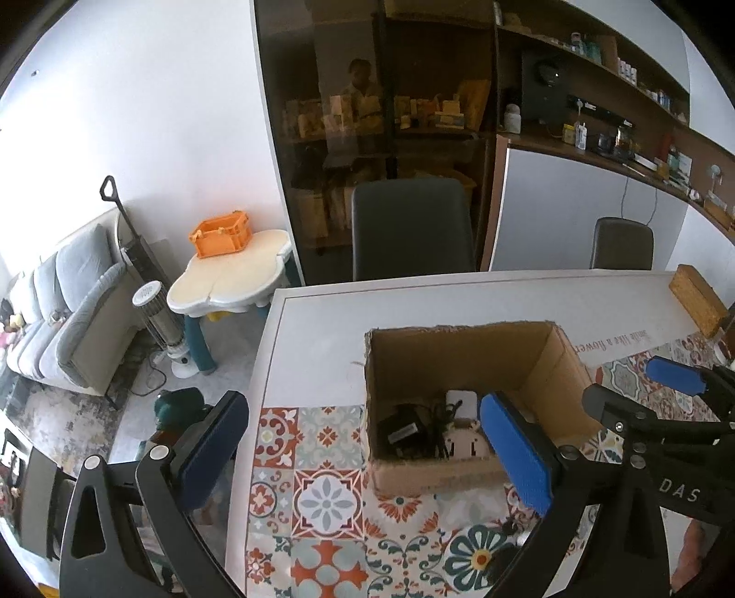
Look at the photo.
### Measure how far the orange crate located at <221, 237> and the black adapter located at <402, 430> are from each other.
(a) 127.8 cm
(b) 57.3 cm
(c) 85.5 cm
(d) 190.9 cm
a

### What's the distance to point <487, 416> from the camera position?
(a) 6.4 cm
(b) 9.9 cm
b

### Depth check: is the black adapter located at <402, 430> in front of the orange crate located at <221, 237> from the camera's point of view?
(a) Yes
(b) No
a

